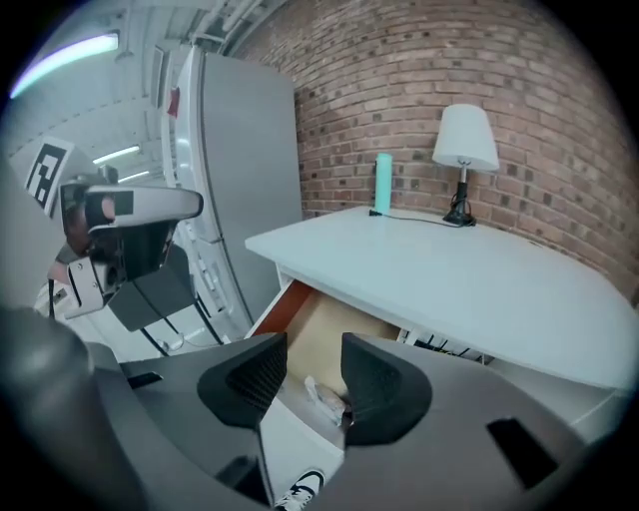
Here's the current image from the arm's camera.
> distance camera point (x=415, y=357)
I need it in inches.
2.4 inches
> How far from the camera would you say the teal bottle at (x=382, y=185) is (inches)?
20.9 inches
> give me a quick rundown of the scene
A gripper is in front of a white desk with an open drawer that has something whitish in it. There's a lamp and a teal cylinder on the desk against a brick wall. A tall fridge-like cabinet and a dark chair are off to the left, along with another device carrying a black and white marker.
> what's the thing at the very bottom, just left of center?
a black and white sneaker
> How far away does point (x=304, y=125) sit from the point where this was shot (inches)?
26.9 inches
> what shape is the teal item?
upright cylinder
